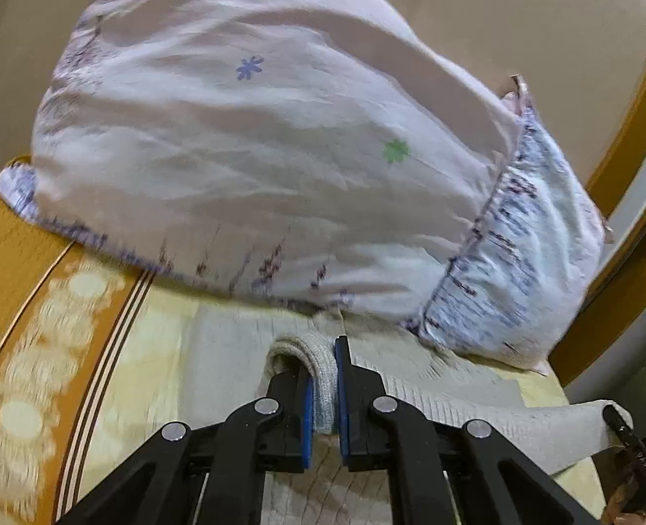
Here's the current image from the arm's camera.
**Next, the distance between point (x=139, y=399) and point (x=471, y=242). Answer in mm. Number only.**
419

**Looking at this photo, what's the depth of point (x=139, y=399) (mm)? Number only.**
180

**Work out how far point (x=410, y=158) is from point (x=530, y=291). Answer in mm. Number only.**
304

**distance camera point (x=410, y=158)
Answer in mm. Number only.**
246

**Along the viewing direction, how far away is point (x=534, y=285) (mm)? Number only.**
378

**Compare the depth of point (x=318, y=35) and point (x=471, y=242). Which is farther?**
point (x=471, y=242)

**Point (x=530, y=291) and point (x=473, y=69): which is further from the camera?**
point (x=530, y=291)

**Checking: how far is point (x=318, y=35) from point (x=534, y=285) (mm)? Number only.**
432

